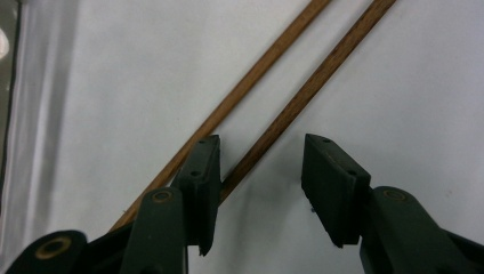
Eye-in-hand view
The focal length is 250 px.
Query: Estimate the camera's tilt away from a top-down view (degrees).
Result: 7
